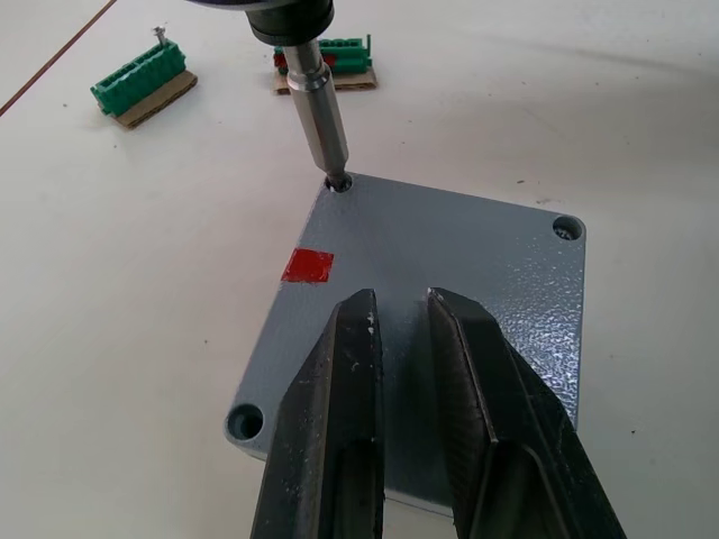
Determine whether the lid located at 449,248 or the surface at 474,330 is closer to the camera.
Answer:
the surface at 474,330
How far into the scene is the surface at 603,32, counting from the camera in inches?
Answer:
9.2 inches
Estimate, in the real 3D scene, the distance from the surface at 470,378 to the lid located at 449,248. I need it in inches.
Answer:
1.9 inches
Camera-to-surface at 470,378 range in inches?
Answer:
2.6 inches
